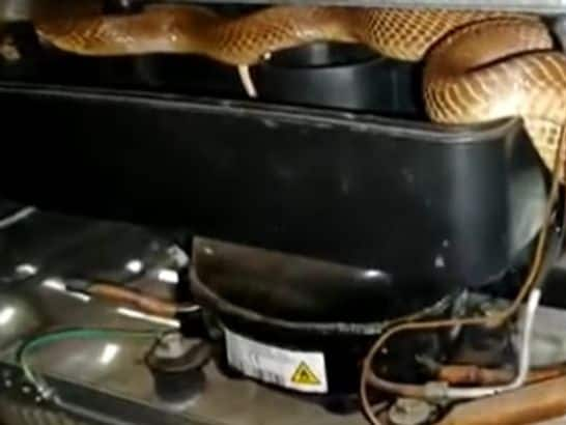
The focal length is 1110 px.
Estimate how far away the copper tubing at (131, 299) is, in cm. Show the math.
Endpoints: (88, 285), (178, 312)
True span ~ 8.3 cm
Apparent span = sqrt((178 - 88)**2 + (312 - 285)**2) = 94 px
Distance from the camera = focal length * true span / apparent span = 1110 * 8.3 / 94 = 98.0 cm
